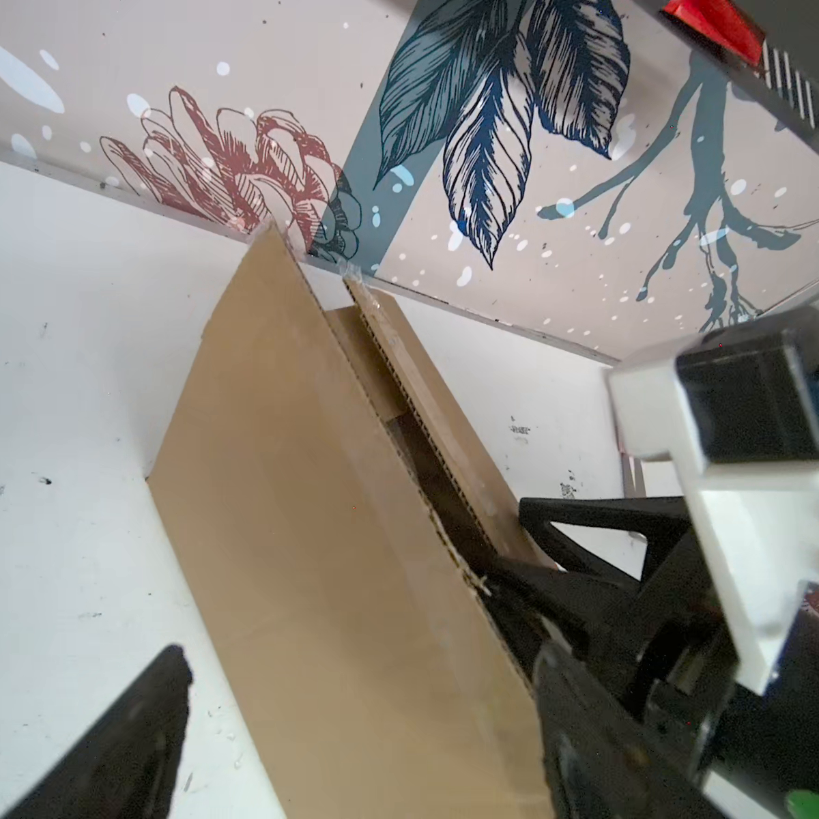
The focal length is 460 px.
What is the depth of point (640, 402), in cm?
13.3
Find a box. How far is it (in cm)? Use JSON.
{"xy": [332, 496], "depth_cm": 15.9}
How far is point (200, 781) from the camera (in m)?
0.269
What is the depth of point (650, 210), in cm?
53.3
